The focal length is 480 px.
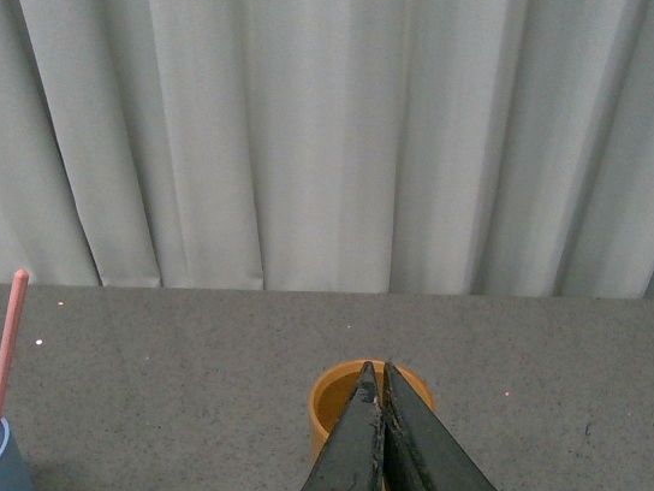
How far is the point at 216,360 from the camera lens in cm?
52.4

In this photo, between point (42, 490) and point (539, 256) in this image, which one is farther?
point (539, 256)

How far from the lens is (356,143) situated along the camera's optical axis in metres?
0.54

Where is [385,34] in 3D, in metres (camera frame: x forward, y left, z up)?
(0.494, -0.059, 0.214)

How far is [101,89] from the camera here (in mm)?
518

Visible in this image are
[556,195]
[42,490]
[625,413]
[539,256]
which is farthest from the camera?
[539,256]

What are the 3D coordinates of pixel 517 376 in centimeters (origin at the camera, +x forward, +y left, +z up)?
(50.3, -20.3, -13.9)

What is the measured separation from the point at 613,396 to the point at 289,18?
50.8 centimetres

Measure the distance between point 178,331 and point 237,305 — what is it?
82 mm

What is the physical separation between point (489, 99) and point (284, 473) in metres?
0.43

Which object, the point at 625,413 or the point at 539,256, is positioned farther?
the point at 539,256

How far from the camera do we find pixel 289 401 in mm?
473

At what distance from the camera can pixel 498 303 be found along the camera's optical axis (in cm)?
61.8

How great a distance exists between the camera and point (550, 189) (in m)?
0.59

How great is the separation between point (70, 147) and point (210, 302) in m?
0.24

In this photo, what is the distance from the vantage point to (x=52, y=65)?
1.617 feet

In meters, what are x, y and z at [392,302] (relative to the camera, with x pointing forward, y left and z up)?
(0.619, -0.085, -0.074)

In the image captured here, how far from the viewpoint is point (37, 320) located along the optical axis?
1.920 feet

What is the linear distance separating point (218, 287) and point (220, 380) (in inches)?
7.02

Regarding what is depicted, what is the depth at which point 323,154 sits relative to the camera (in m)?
0.56

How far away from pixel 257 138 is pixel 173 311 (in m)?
0.24

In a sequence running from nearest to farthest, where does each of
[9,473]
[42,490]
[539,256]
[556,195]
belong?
[9,473], [42,490], [556,195], [539,256]

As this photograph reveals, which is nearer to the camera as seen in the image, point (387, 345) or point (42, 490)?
point (42, 490)
